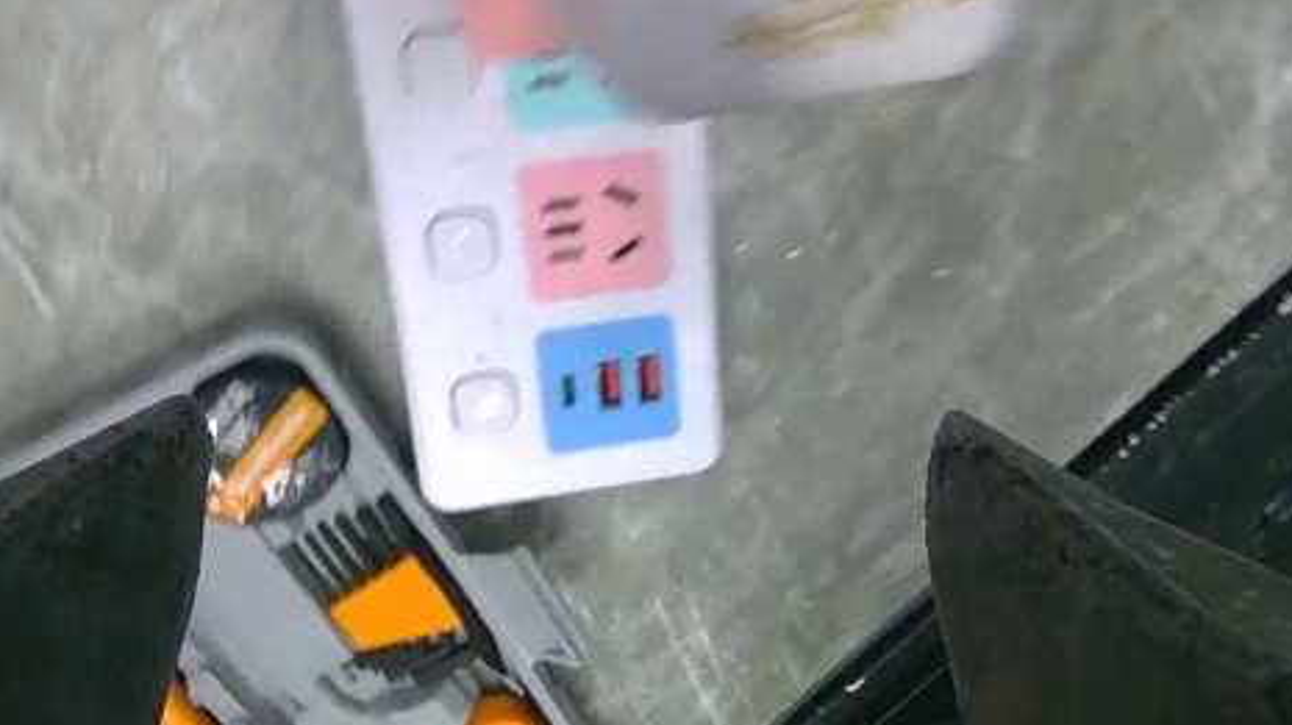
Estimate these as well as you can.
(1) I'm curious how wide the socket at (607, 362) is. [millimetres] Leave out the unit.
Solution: 35
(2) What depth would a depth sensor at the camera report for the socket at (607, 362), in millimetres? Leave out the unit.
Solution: 300
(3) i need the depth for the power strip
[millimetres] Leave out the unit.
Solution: 278
